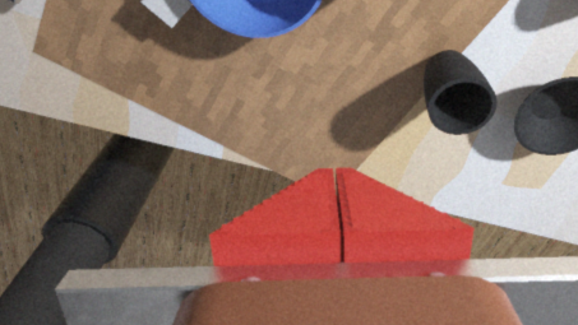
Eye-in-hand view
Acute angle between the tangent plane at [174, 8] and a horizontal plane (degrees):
0°
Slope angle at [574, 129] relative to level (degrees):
51°
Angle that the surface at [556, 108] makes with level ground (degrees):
1°
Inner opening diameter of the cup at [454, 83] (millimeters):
45 millimetres
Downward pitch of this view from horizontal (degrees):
50°
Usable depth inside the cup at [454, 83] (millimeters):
62 millimetres
